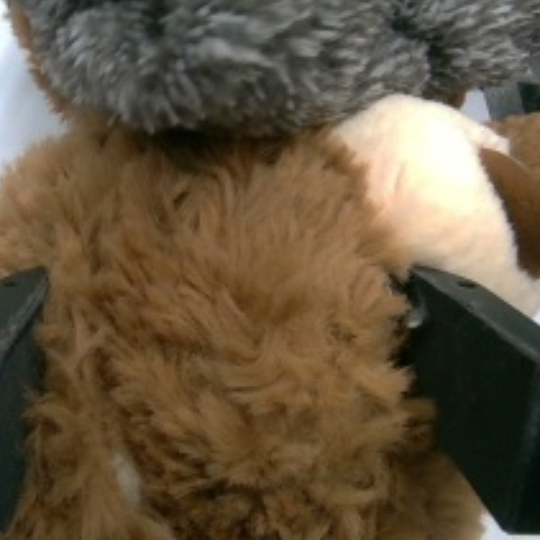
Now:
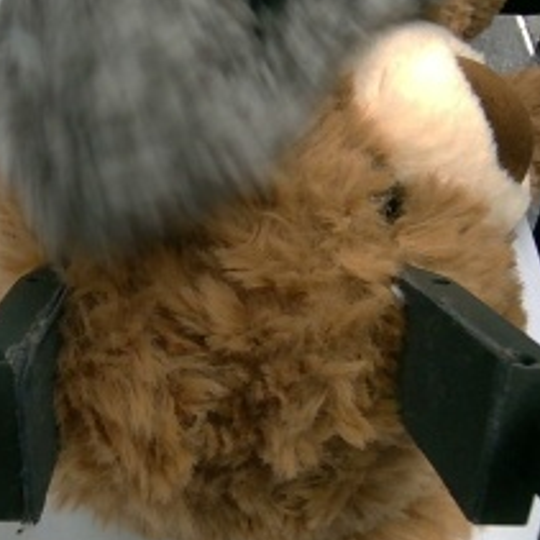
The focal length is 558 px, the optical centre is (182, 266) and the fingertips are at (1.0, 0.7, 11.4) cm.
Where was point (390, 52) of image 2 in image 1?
[407, 143]
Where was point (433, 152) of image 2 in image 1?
[449, 258]
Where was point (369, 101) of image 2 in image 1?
[384, 199]
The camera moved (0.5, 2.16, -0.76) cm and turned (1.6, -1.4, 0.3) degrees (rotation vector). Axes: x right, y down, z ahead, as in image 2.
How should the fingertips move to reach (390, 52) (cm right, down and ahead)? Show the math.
In image 1: (407, 143)
Lens distortion: small
With the camera's turn undone = (407, 143) rotated by (-1.6, 1.4, -0.3) degrees = (421, 157)
Shift in y = 157 - 52 = 105 px
Pixels from centre = 157 - 266 = -109 px
Depth = (focal length * move down - pixels from centre * move ahead) / shift = (558 * 2.16 - (-109) * (-0.76)) / 105 = (1205.28 - 82.84) / 105 = 1122.44 / 105 = 10.7 cm
Right of the camera = (x - centre x) * depth / focal length = (390 - 182) * 10.7 / 558 = 4.0 cm
Down from the camera = (y - centre y) * depth / focal length = (52 - 266) * 10.7 / 558 = -4.1 cm
From the fingertips = (right, down, depth) - fingertips = (4.0, -4.1, 10.7) - (1.0, 0.7, 11.4) = (3.0, -4.8, -0.7) cm
Would the fingertips close on that exact spot? no
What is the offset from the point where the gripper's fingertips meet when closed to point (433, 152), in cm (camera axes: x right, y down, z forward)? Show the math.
In image 1: (449, 258)
Lens distortion: small
With the camera's turn undone = (449, 258) rotated by (-1.6, 1.4, -0.3) degrees = (466, 272)
Shift in y = 272 - 152 = 120 px
Pixels from centre = 272 - 266 = 6 px
Depth = (focal length * move down - pixels from centre * move ahead) / shift = (558 * 2.16 - 6 * (-0.76)) / 120 = (1205.28 - (-4.56)) / 120 = 1209.84 / 120 = 10.1 cm
Right of the camera = (x - centre x) * depth / focal length = (433 - 182) * 10.1 / 558 = 4.5 cm
Down from the camera = (y - centre y) * depth / focal length = (152 - 266) * 10.1 / 558 = -2.1 cm
From the fingertips = (right, down, depth) - fingertips = (4.5, -2.1, 10.1) - (1.0, 0.7, 11.4) = (3.5, -2.8, -1.3) cm
Would the fingertips close on that exact spot? no
